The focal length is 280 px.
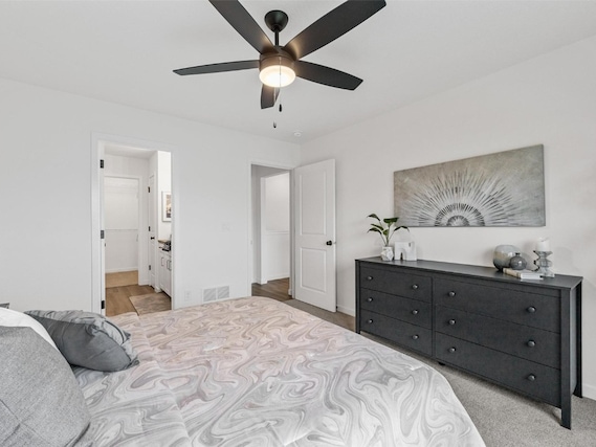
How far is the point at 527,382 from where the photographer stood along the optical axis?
1914mm

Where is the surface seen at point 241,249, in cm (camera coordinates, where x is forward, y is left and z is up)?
(386, 79, -36)

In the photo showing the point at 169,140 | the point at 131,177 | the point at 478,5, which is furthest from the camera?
the point at 131,177

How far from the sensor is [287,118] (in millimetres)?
3413

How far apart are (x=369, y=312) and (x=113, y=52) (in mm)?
3117

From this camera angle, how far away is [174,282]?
3284 mm

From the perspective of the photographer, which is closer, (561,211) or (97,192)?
(561,211)

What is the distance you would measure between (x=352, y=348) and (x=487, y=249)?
1.79 m

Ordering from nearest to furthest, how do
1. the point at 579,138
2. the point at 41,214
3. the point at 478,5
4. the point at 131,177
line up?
the point at 478,5 → the point at 579,138 → the point at 41,214 → the point at 131,177

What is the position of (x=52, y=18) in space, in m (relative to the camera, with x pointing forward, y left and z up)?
(1.69, 1.53, 1.28)

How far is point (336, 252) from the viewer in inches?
153

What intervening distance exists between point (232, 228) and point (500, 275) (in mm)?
2909

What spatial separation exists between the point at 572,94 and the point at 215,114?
125 inches

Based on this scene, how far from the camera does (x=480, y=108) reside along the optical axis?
101 inches

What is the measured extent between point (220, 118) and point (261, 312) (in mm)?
2480

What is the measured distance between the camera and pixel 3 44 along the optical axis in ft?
6.29

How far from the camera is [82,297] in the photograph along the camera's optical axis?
8.92 ft

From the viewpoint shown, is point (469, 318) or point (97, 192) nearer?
point (469, 318)

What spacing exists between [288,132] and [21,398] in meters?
3.72

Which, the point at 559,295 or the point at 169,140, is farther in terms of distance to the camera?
the point at 169,140

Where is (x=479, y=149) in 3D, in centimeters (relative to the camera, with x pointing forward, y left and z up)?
(258, -160, 66)

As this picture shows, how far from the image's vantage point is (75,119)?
2.70 m

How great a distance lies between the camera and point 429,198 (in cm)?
291
